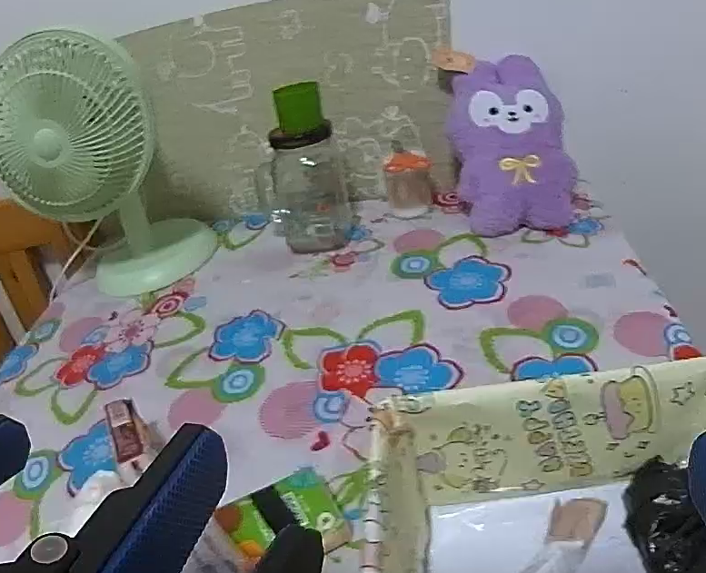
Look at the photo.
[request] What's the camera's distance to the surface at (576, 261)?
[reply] The camera is 526 millimetres from the surface at (576, 261).
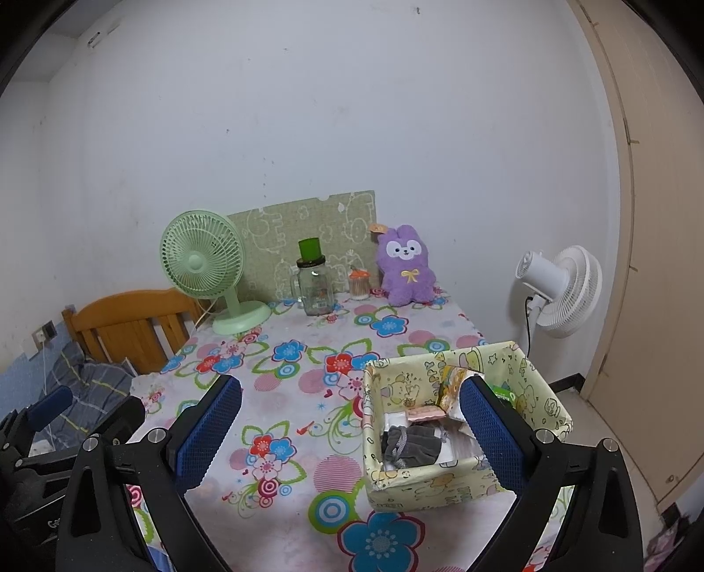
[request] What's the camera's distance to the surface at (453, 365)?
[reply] The camera is 304 millimetres from the surface at (453, 365).
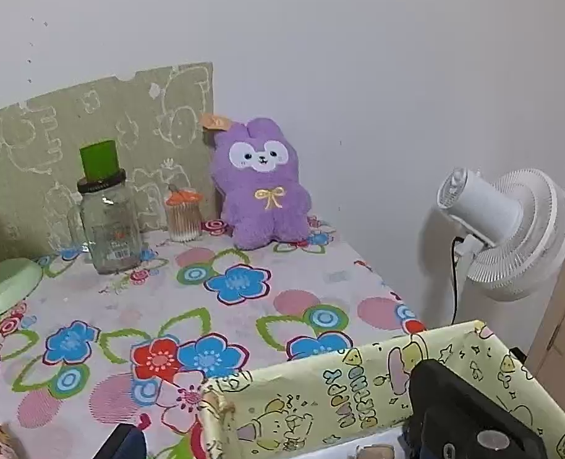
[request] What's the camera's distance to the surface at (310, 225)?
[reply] The camera is 633 millimetres from the surface at (310, 225).
